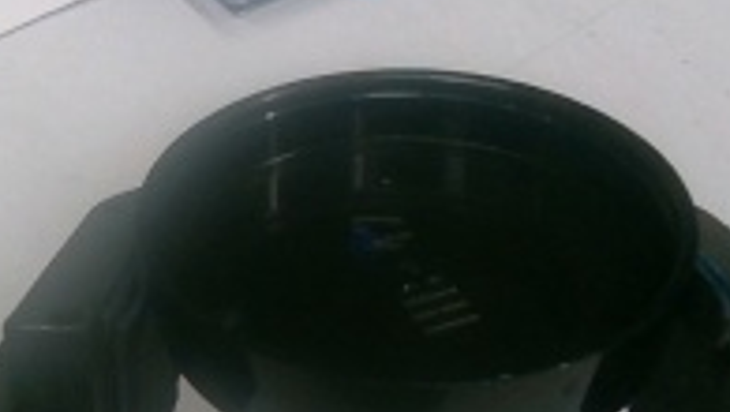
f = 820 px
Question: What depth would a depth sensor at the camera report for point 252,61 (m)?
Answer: 0.199 m

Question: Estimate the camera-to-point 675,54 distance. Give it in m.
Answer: 0.243 m

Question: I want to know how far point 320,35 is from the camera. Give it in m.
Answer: 0.211 m

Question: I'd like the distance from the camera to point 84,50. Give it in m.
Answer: 0.187 m

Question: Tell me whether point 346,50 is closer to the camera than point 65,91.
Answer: no

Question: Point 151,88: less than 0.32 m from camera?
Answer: yes

